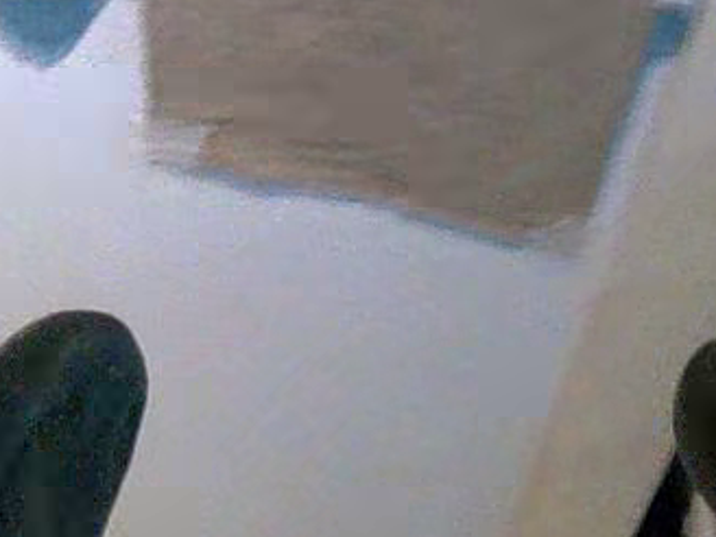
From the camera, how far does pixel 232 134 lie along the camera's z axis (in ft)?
2.009

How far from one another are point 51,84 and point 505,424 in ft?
1.384

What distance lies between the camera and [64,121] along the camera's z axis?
644 mm

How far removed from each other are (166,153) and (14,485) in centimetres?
58.8

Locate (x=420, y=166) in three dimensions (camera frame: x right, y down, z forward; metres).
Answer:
(0.041, -0.067, 0.593)

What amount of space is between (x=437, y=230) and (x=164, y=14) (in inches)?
9.08

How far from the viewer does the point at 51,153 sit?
26.03 inches

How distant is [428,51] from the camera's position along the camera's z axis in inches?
21.64

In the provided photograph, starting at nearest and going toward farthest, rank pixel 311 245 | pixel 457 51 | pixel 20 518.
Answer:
pixel 20 518
pixel 457 51
pixel 311 245

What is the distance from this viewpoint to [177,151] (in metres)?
0.631

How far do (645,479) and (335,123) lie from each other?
0.357m

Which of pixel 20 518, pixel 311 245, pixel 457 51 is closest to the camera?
pixel 20 518

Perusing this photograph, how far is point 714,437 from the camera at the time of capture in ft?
0.319

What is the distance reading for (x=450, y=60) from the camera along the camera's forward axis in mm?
549

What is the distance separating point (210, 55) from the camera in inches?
23.00

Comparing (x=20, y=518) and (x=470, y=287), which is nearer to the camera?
(x=20, y=518)

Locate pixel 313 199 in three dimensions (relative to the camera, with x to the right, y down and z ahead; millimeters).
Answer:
(-32, -48, 627)

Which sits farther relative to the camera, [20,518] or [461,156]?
[461,156]

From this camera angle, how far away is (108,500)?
0.091 metres

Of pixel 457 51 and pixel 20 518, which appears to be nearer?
pixel 20 518

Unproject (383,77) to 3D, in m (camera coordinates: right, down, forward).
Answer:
(0.016, -0.121, 0.566)

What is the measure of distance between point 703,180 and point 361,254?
0.765 feet

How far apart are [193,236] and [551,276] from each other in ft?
0.868
